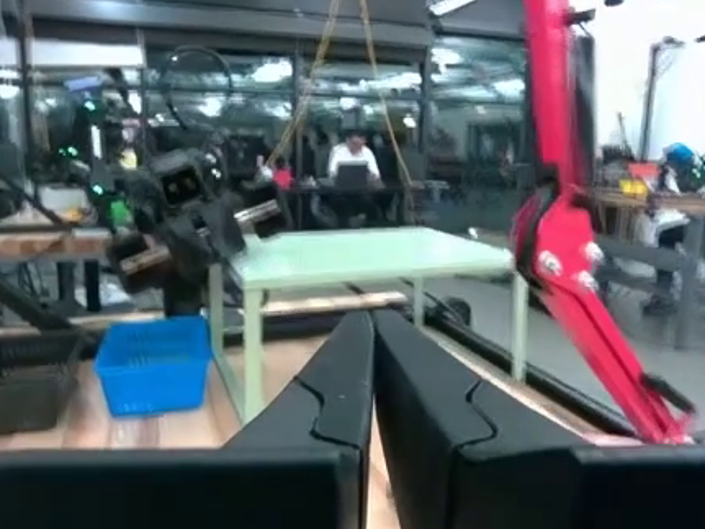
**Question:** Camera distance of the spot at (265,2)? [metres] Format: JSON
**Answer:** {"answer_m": 4.17}

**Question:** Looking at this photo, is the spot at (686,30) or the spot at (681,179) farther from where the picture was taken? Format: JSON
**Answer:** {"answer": "spot at (686,30)"}

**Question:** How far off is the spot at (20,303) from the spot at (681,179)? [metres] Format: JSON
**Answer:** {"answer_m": 3.57}

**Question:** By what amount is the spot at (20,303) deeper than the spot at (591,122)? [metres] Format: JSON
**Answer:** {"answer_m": 0.39}

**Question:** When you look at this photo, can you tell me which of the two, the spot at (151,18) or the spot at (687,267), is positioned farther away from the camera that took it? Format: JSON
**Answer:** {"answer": "spot at (151,18)"}

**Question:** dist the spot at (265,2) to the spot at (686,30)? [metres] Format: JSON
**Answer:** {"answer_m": 3.09}

